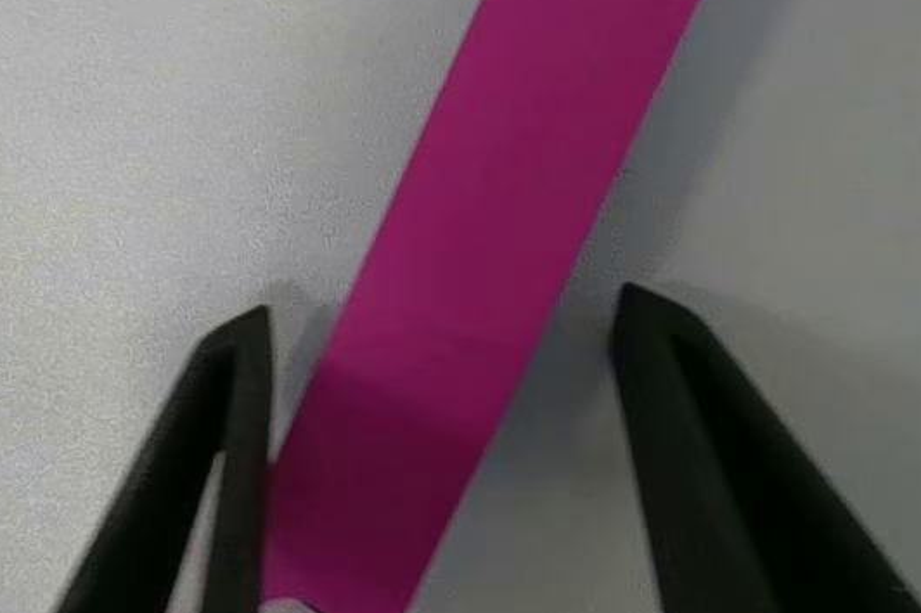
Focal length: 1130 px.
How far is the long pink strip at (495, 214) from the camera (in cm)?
13.1
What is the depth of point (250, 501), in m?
0.116
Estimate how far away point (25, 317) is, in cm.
13.5
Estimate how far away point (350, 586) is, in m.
0.139
